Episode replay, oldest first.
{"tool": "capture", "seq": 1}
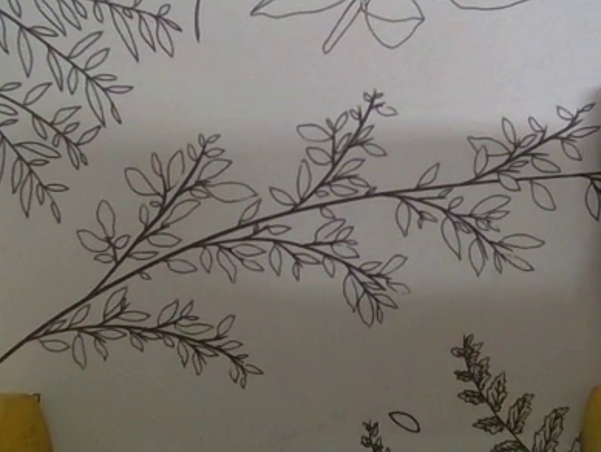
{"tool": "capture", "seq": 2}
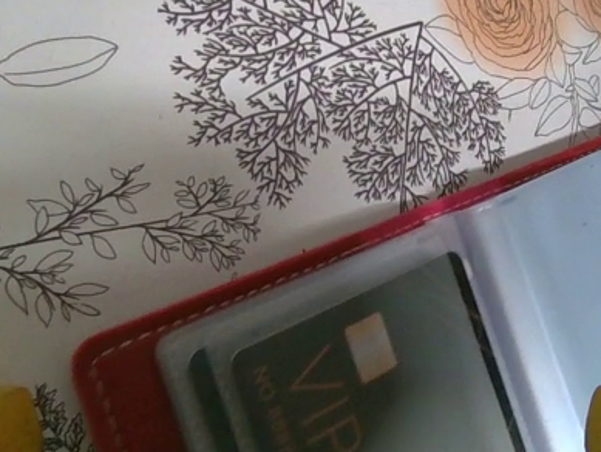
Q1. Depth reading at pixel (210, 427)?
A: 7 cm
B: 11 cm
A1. B

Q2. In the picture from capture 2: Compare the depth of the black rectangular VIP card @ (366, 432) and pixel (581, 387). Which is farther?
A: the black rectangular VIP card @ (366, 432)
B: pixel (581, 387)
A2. B

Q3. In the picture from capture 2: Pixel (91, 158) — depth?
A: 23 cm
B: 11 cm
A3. B

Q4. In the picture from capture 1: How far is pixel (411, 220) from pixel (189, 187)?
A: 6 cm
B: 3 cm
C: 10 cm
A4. B

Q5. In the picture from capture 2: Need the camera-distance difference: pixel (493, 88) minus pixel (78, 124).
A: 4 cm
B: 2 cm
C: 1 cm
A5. A

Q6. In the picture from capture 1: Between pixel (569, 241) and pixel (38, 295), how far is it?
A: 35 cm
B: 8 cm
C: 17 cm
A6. B

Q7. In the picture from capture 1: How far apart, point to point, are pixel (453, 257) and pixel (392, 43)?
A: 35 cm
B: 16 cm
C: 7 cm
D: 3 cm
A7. D

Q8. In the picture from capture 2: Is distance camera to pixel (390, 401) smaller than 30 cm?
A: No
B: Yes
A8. B

